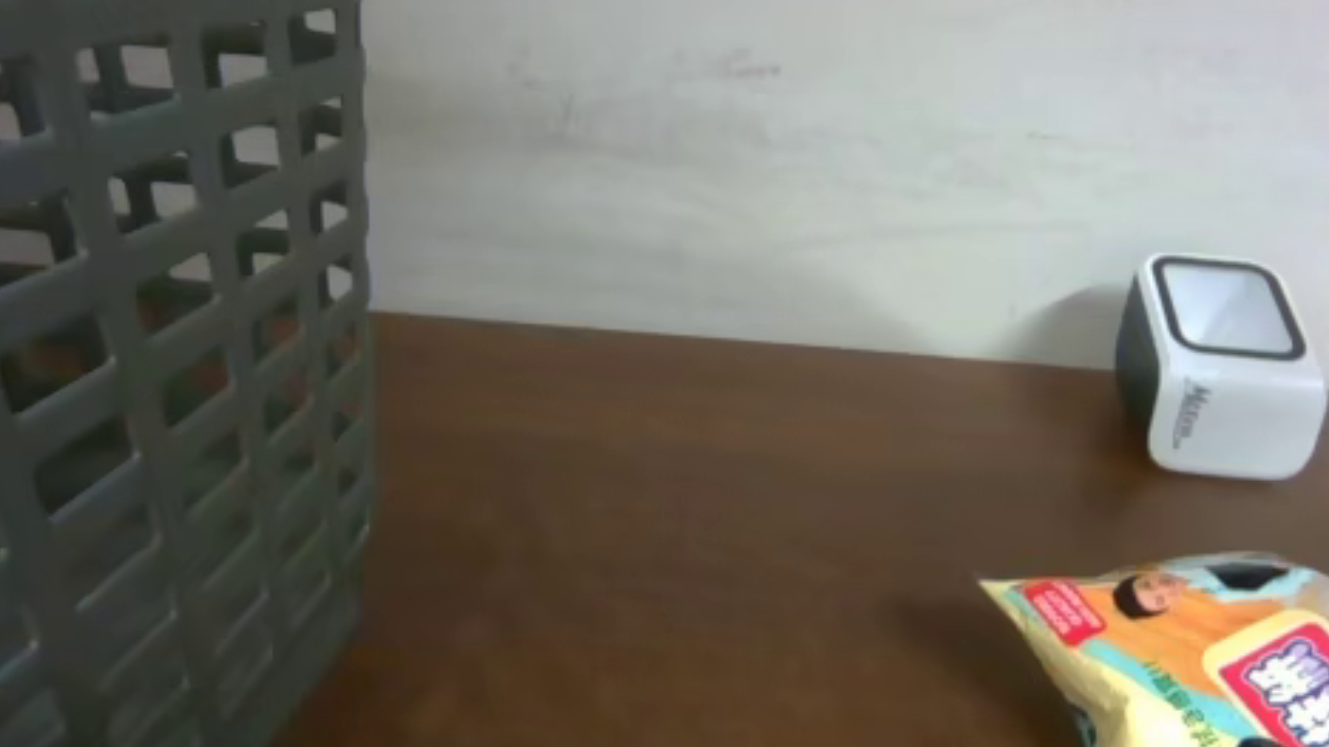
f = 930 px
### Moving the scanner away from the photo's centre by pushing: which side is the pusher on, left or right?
left

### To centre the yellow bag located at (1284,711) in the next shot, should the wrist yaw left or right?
right

